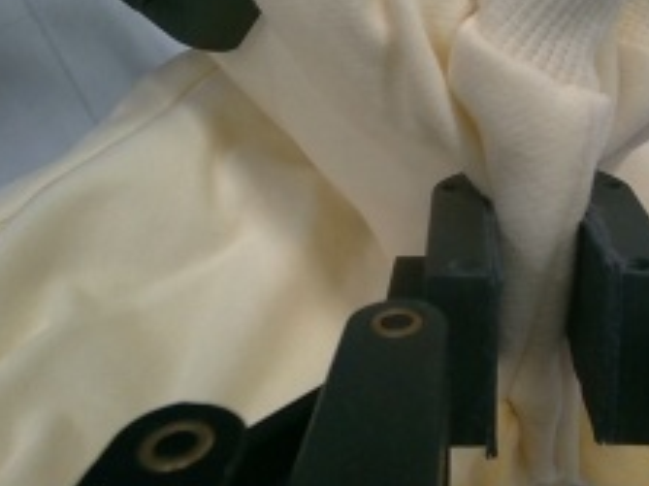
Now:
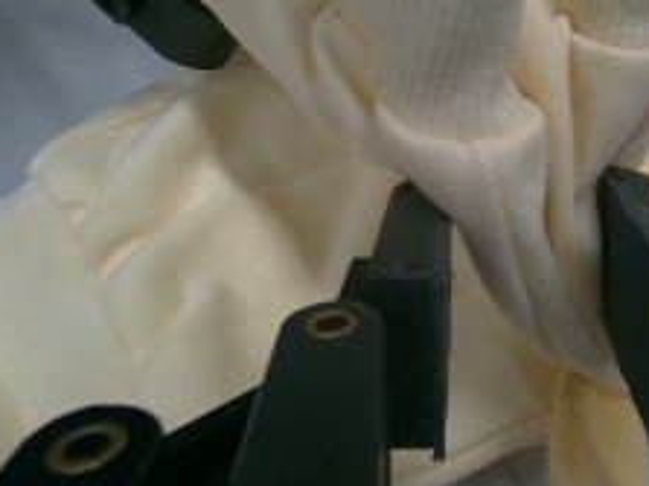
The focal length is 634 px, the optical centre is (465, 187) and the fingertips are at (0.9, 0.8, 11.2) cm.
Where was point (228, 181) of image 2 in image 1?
[82, 295]
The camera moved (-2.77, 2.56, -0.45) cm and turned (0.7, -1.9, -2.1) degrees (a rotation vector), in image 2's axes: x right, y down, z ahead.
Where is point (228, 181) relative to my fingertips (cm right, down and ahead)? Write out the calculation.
Same point in image 1: (82, 295)
Lens distortion: small
Corrected for the turn = (82, 295) rotated by (-0.7, 1.9, 2.1) degrees = (106, 287)
Parallax in x = 106 - 228 = -122 px
Pixels from centre = 106 - 465 = -359 px
Depth = (focal length * move right - pixels from centre * move ahead) / parallax = (634 * (-2.77) - (-359) * (-0.45)) / (-122) = (-1756.18 - 161.55) / (-122) = -1917.73 / (-122) = 15.7 cm
Right of the camera = (x - centre x) * depth / focal length = (228 - 465) * 15.7 / 634 = -5.9 cm
Down from the camera = (y - centre y) * depth / focal length = (181 - 187) * 15.7 / 634 = -0.1 cm
From the fingertips = (right, down, depth) - fingertips = (-5.9, -0.1, 15.7) - (0.9, 0.8, 11.2) = (-6.8, -0.9, 4.5) cm
Between the fingers? no
